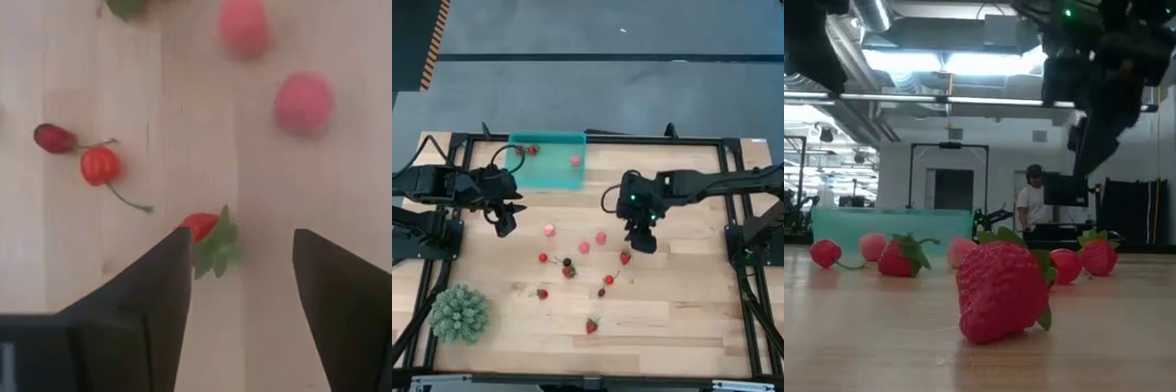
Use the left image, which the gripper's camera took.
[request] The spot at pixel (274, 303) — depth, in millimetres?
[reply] about 198 millimetres
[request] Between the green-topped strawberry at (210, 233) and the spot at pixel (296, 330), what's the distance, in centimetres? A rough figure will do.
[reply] about 7 centimetres
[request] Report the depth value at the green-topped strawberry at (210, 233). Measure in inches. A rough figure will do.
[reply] about 7 inches
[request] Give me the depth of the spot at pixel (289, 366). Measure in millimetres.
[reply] about 194 millimetres
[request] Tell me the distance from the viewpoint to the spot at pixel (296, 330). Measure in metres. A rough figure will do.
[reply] about 0.19 metres
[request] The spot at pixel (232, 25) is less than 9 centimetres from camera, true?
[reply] nope
